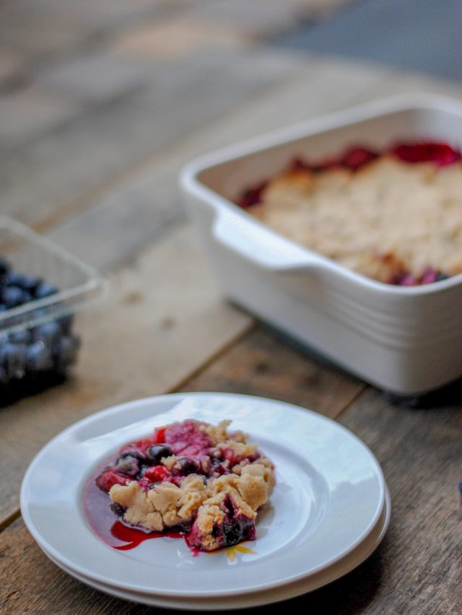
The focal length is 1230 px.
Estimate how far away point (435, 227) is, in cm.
72.9
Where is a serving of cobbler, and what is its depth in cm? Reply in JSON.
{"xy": [190, 484], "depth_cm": 57.4}
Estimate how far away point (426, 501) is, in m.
0.617
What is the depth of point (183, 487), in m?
0.577
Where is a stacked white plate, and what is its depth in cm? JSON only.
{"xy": [289, 525], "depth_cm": 57.9}
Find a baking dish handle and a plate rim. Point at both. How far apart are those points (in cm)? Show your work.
Baking dish handle: at (260, 244), depth ~ 71.0 cm
Plate rim: at (182, 397), depth ~ 65.1 cm
Gap across the image ~ 9.4 cm
Depth gap = 71.0 - 65.1 = 5.9 cm
Total distance = sqrt(gap across the image**2 + depth gap**2) = sqrt(9.4**2 + 5.9**2) = 11.1 cm
